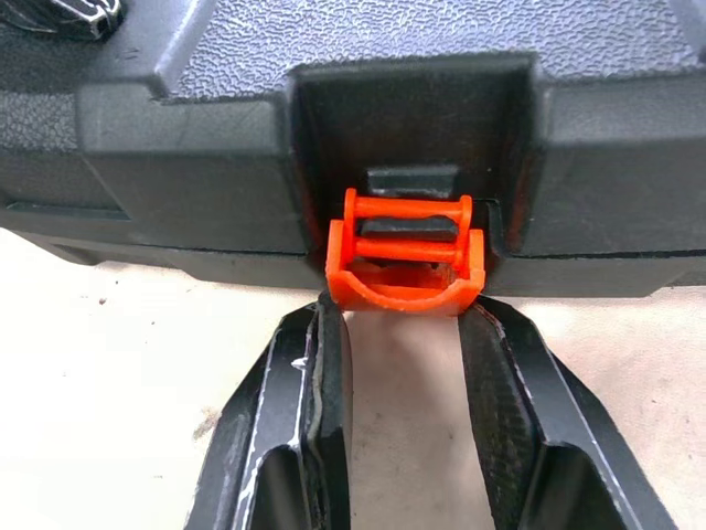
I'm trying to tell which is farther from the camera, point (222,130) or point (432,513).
point (432,513)
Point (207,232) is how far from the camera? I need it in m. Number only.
0.080
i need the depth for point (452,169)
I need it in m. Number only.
0.072
